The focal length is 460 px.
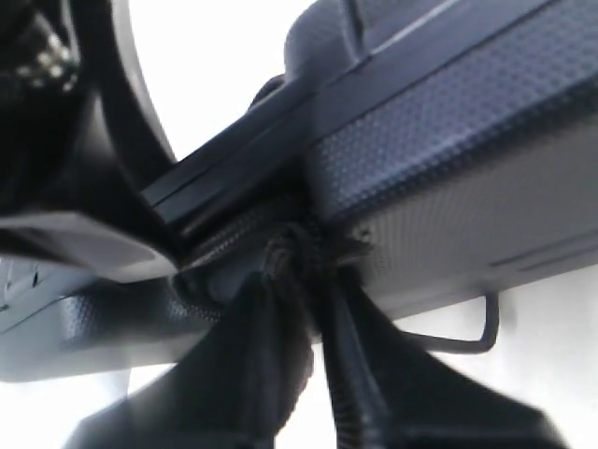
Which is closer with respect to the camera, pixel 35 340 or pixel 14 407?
pixel 35 340

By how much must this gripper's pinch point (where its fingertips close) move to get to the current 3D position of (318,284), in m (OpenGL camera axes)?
(0.004, 0.010, -0.005)

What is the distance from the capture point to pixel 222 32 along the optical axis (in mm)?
530

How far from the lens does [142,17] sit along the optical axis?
556 millimetres

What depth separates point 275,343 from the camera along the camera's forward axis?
102 millimetres

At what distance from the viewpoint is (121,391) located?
0.50 metres

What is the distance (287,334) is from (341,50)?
7.4cm

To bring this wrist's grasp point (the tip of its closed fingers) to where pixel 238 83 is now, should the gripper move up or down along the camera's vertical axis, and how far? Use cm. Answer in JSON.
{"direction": "up", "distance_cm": 16.0}

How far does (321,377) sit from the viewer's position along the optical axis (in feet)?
1.11

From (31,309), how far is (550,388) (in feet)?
0.81

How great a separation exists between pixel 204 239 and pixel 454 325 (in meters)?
0.20

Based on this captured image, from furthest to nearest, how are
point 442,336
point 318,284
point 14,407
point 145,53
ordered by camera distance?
1. point 145,53
2. point 14,407
3. point 442,336
4. point 318,284

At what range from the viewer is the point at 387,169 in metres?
0.09

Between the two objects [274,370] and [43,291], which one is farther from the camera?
[43,291]

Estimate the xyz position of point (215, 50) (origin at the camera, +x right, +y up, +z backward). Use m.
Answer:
(-0.094, 0.175, -0.531)

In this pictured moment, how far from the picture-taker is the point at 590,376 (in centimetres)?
23.5

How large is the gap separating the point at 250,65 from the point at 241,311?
428mm

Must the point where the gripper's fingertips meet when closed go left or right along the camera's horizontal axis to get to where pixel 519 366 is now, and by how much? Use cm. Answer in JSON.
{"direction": "right", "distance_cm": 12.1}

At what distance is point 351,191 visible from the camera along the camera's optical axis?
98 mm

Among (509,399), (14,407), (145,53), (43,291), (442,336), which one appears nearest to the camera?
(509,399)

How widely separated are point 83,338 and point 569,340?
0.768 feet

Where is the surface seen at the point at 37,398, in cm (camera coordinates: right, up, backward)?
(-24.5, -18.3, -43.8)

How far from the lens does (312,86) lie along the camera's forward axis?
0.10 metres

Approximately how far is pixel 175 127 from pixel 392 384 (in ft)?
1.72

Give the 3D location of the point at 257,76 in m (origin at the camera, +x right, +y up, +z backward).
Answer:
(-0.041, 0.131, -0.473)

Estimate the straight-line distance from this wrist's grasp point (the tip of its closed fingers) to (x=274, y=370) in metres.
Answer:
0.02
